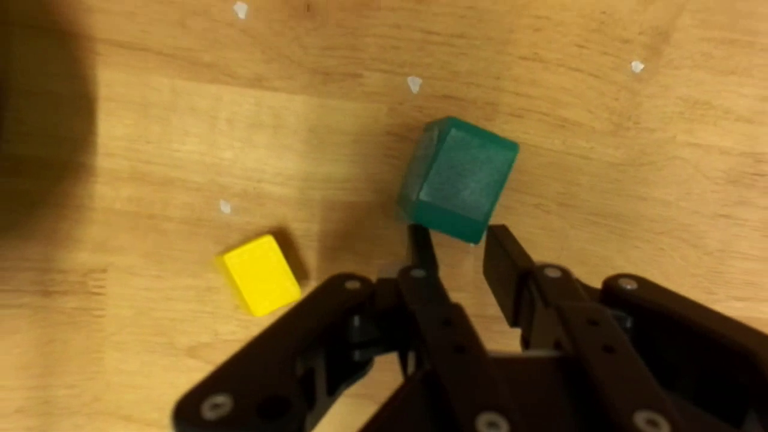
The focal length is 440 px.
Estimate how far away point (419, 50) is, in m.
0.177
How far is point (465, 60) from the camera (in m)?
0.179
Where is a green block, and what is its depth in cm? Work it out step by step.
Pixel: (468, 174)
Opposite edges: (434, 230), (477, 126)
Span in pixels = sqrt((477 - 434)^2 + (230 - 126)^2) = 113 px
Physical span ≈ 3.8 cm
Distance = focal length * physical span / span in pixels = 440 * 3.8 / 113 = 14.8 cm
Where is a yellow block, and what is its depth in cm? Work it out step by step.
Pixel: (261, 275)
Opposite edges: (243, 244), (276, 308)
Span in pixels = sqrt((276 - 243)^2 + (308 - 244)^2) = 72 px
Physical span ≈ 2.8 cm
Distance = focal length * physical span / span in pixels = 440 * 2.8 / 72 = 17.1 cm
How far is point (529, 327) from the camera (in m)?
0.131
